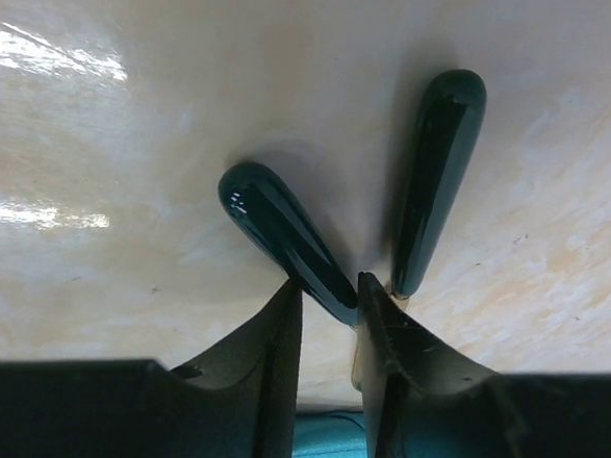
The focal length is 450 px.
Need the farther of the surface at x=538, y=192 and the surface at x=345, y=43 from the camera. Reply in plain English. The surface at x=538, y=192 is the farther one.
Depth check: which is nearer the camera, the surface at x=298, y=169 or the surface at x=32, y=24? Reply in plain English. The surface at x=32, y=24, it seems.
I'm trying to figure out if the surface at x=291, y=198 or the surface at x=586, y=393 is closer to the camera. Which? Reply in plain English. The surface at x=586, y=393 is closer.
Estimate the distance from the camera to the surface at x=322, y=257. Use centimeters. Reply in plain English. Looks like 12.9 centimeters.
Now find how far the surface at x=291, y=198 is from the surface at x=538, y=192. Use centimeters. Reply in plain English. Close to 8.2 centimeters.
